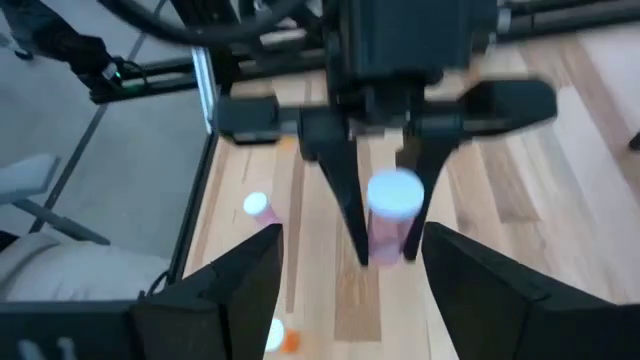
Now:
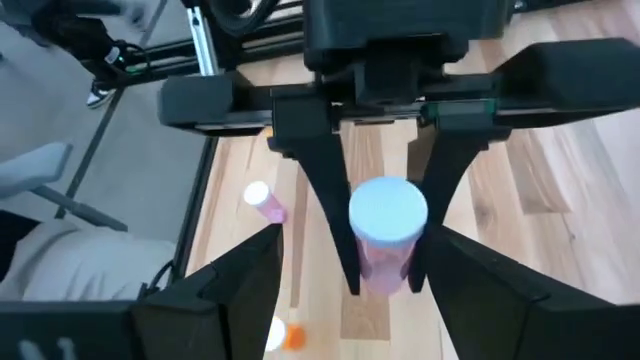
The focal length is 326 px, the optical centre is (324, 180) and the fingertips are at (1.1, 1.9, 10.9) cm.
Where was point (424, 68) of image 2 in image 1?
[413, 93]
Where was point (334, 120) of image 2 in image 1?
[347, 131]
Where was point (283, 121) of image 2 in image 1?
[309, 131]
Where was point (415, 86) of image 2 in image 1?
[409, 106]
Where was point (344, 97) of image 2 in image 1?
[351, 113]
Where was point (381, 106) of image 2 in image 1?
[384, 120]
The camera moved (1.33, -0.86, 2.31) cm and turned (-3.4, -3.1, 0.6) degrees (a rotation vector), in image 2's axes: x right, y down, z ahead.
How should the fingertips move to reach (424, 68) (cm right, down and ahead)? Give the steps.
Same point in image 1: (413, 93)
Lens distortion: small
Without the rotation = (413, 93) rotated by (3.4, 3.1, -0.6) degrees = (433, 69)
Parallax in x = 433 - 424 = 9 px, too small to triangulate
Depth by eye: about 12.4 cm
Right of the camera = (x - centre x) * depth / focal length = (424 - 324) * 12.4 / 326 = 3.8 cm
Down from the camera = (y - centre y) * depth / focal length = (68 - 180) * 12.4 / 326 = -4.3 cm
Offset = (right, down, depth) - fingertips = (3.8, -4.3, 12.4) - (1.1, 1.9, 10.9) = (2.7, -6.2, 1.5) cm
If I closed now, would that point be between the fingertips? no
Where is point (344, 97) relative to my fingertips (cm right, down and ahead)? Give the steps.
Same point in image 1: (351, 113)
Lens distortion: small
Without the rotation = (351, 113) rotated by (3.4, 3.1, -0.6) degrees = (369, 92)
Parallax in x = 369 - 344 = 25 px
Pixels from centre = 369 - 324 = 45 px
Depth = (focal length * move right - pixels from centre * move ahead) / parallax = (326 * 1.33 - 45 * 2.31) / 25 = (433.58 - 103.95) / 25 = 329.63 / 25 = 13.2 cm
Right of the camera = (x - centre x) * depth / focal length = (344 - 324) * 13.2 / 326 = 0.8 cm
Down from the camera = (y - centre y) * depth / focal length = (97 - 180) * 13.2 / 326 = -3.4 cm
Offset = (right, down, depth) - fingertips = (0.8, -3.4, 13.2) - (1.1, 1.9, 10.9) = (-0.3, -5.3, 2.3) cm
If I closed now, would that point be between the fingertips? no
